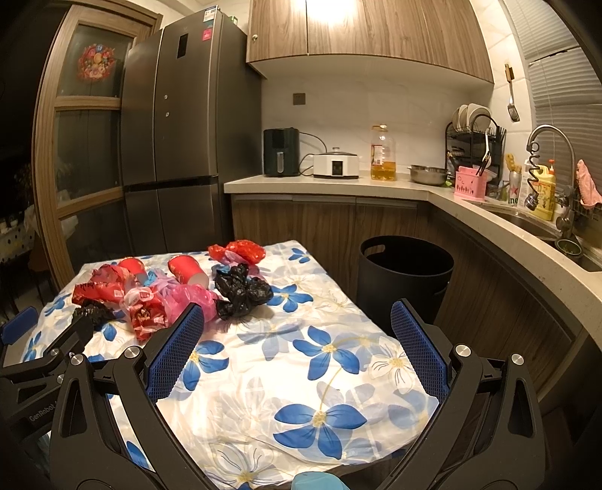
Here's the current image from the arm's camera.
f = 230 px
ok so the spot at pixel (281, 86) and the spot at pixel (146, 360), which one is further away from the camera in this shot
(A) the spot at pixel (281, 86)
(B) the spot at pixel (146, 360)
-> (A)
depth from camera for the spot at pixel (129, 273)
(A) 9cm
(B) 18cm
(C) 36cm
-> (C)
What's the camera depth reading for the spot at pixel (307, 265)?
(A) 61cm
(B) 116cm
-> (A)
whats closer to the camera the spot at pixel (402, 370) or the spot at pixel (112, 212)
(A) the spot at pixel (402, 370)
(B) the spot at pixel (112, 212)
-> (A)
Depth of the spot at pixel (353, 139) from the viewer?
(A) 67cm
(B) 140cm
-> (B)
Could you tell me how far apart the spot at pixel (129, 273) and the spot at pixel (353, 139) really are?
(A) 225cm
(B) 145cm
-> (B)
